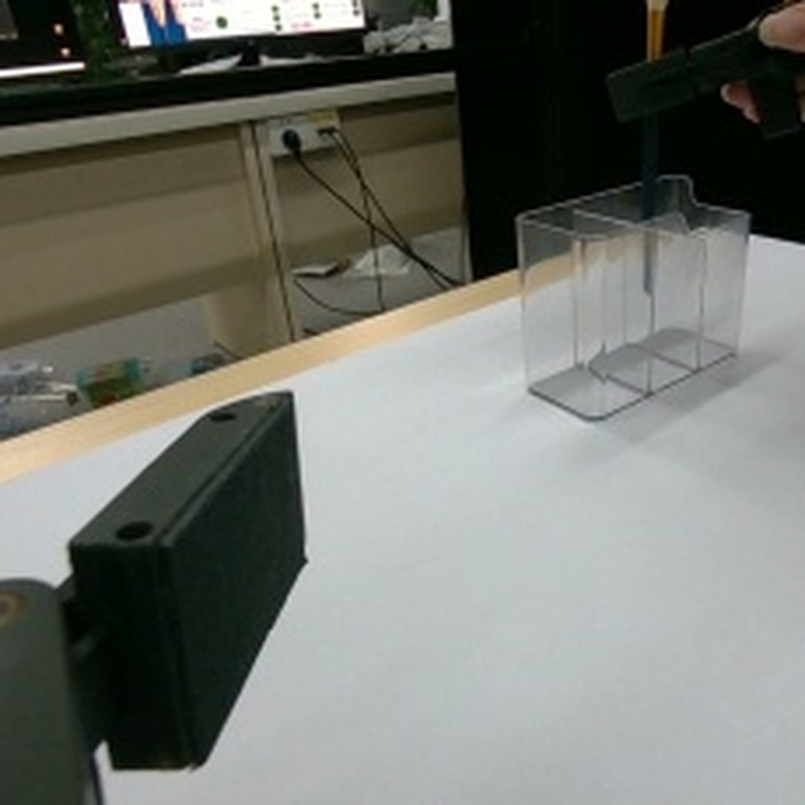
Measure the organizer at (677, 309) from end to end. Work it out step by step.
Physical span ≈ 12.8 cm
Edge pixels: (629, 188), (641, 405)
Span in the image = √((641 - 629)² + (405 - 188)²) = 217 px
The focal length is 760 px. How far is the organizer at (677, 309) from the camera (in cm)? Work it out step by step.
Depth = focal length × physical span / span in the image = 760 × 12.8 / 217 = 44.8 cm
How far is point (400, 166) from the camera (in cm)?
173.8
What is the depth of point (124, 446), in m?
0.404
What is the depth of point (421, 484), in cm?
35.7
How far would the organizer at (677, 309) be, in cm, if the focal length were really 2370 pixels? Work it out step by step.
Depth = focal length × physical span / span in the image = 2370 × 12.8 / 217 = 139.8 cm
